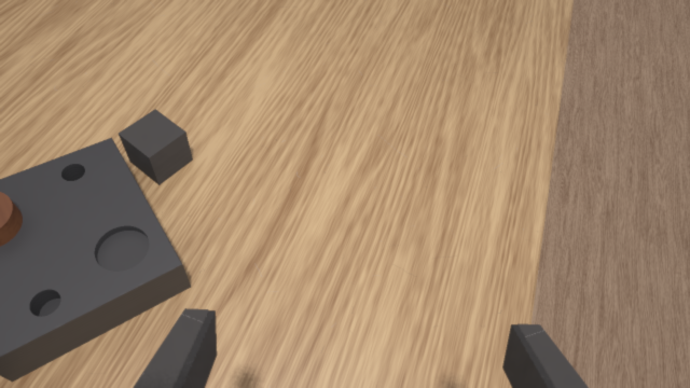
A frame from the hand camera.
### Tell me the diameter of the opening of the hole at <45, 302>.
1.3 centimeters

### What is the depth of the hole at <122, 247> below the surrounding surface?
0.5 centimeters

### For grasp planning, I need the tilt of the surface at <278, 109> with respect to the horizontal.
0 degrees

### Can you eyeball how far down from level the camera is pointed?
55 degrees

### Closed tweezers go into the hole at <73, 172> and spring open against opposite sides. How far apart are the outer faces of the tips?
1.2 centimeters

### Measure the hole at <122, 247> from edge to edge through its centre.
2.5 centimeters

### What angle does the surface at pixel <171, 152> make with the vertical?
0 degrees

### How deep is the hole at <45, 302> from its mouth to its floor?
1.1 centimeters

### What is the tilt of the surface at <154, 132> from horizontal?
0 degrees

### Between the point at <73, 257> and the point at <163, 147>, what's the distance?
7.6 centimeters

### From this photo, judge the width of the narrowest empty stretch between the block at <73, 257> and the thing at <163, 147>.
0.4 centimeters

